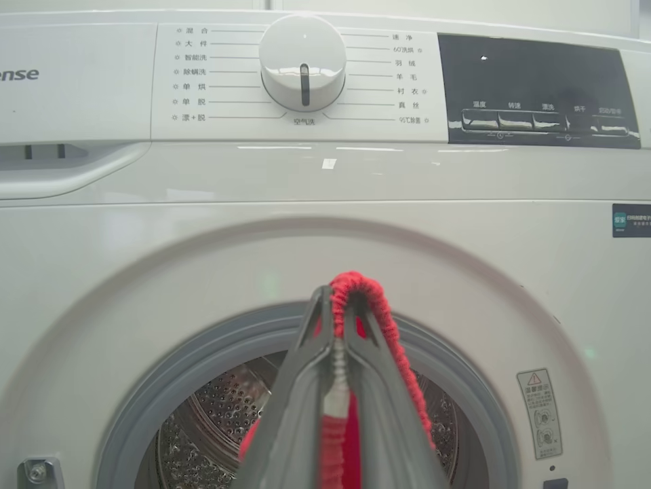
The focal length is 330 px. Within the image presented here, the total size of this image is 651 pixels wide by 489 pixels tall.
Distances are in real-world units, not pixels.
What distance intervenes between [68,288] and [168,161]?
0.10 meters

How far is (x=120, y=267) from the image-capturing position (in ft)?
0.67

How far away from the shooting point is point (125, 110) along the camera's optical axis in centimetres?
20.0

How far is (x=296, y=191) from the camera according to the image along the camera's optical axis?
0.21 meters

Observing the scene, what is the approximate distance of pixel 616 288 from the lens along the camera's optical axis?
0.23 meters

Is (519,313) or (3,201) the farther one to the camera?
(519,313)

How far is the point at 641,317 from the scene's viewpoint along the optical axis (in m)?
0.24

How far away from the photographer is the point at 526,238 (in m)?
0.23

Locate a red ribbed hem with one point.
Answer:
(373, 299)

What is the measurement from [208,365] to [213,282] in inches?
2.21

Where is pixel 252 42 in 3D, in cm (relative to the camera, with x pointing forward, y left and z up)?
(20.8, 4.7, 12.9)

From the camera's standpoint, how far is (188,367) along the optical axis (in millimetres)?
223

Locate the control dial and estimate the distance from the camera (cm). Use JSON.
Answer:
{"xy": [303, 62], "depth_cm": 19.0}

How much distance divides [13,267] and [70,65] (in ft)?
0.42

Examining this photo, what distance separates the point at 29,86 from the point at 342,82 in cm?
19.3

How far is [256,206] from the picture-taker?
21.0 centimetres

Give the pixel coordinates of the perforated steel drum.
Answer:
[217,408]

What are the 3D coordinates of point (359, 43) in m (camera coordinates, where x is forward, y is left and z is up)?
(0.213, -0.022, 0.132)
